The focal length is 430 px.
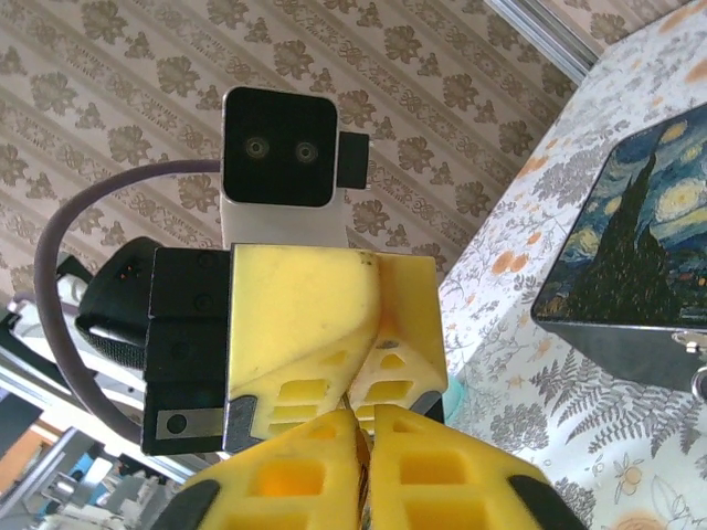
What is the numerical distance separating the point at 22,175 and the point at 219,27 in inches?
16.08

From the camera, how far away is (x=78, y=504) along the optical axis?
0.866m

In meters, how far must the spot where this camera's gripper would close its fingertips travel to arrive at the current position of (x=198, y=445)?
0.073

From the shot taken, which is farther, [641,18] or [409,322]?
[641,18]

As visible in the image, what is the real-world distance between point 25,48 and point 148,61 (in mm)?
186

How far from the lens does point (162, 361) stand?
137mm

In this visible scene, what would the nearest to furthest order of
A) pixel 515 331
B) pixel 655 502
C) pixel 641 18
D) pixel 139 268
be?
pixel 139 268
pixel 655 502
pixel 515 331
pixel 641 18

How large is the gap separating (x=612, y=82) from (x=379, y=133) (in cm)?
37.0

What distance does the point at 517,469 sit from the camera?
2.54 inches

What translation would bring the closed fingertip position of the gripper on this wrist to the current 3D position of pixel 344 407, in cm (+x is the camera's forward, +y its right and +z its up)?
(0.3, -0.4, 0.4)

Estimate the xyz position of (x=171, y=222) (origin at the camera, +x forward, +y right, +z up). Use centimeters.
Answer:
(74.6, -32.1, 7.3)

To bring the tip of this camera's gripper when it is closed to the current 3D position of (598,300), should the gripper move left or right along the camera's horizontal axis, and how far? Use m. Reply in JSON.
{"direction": "right", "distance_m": 0.149}

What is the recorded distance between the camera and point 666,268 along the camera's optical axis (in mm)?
235

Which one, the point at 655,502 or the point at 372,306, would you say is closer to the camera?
the point at 372,306

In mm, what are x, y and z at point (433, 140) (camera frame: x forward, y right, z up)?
(790, 141, 227)

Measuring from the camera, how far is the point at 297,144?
16.2 centimetres

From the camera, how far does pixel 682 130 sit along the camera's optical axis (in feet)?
0.961

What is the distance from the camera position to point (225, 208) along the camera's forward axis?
159 millimetres

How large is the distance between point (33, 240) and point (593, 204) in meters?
0.823

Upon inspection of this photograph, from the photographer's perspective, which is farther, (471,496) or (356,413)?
(356,413)

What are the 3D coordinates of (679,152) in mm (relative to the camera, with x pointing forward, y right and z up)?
(281, 213, 74)

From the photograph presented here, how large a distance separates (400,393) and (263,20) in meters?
0.793

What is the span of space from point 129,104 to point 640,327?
0.784 meters

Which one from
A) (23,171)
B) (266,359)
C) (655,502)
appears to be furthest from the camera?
(23,171)

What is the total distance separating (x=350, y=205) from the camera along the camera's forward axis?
2.568 feet

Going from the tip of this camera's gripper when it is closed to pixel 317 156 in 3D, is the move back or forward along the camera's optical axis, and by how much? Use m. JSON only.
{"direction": "forward", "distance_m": 0.071}

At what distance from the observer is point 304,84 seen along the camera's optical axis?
75.1cm
